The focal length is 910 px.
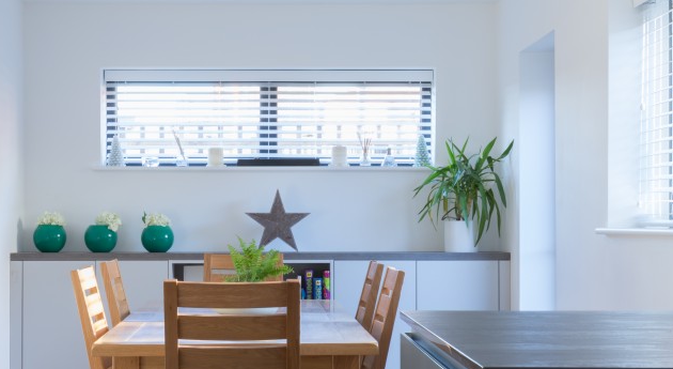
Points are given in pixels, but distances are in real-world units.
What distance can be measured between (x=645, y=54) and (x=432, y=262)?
6.39 feet

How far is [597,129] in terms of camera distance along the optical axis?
3934 mm

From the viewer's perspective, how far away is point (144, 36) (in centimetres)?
557

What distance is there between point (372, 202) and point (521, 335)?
157 inches

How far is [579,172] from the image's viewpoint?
4.18 meters

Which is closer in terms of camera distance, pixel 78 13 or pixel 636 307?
pixel 636 307

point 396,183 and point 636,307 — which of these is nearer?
point 636,307

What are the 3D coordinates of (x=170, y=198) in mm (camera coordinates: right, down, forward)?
(-1025, 85, 5558)

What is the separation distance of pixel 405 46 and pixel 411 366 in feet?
13.0

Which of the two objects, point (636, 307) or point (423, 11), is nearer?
point (636, 307)

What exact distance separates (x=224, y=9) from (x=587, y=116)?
2460 mm

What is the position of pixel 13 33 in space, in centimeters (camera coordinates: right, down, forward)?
(-190, -89, 527)

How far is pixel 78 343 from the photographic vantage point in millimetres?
5069

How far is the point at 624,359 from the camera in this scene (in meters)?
1.42

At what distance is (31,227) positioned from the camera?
18.0 feet

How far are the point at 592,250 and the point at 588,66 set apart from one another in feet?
2.61

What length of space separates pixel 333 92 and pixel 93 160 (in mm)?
1545

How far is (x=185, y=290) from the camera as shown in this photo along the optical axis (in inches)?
101

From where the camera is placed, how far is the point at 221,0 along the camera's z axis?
5.50 metres

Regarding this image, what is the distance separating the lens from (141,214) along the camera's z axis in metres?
5.53

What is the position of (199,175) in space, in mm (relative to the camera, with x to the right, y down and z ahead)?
(-849, -52, 5585)
